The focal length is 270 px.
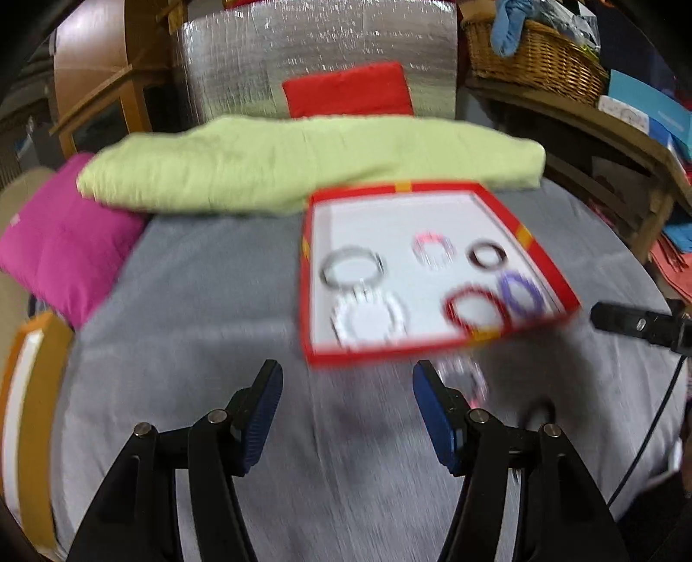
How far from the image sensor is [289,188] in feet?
1.154

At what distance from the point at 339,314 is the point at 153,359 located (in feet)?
0.645

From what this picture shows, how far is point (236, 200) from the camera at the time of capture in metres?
0.346

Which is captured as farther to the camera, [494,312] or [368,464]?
[494,312]

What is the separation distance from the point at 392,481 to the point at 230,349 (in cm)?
17.2

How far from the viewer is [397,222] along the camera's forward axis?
329 millimetres

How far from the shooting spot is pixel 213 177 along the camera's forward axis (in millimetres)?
320

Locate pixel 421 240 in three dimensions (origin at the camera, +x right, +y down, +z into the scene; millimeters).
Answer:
(90, -67, 299)

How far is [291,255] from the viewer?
309mm

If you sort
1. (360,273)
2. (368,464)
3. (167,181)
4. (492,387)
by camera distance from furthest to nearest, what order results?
1. (167,181)
2. (360,273)
3. (492,387)
4. (368,464)

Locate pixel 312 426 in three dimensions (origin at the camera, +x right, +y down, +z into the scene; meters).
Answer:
(-0.023, 0.092, 0.172)

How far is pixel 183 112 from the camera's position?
644 millimetres

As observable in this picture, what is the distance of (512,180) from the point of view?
0.390 metres

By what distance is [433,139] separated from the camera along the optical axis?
405mm

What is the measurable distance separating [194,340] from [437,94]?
103.5cm

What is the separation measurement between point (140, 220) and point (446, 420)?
0.523 m

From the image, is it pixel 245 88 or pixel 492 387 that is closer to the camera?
pixel 492 387
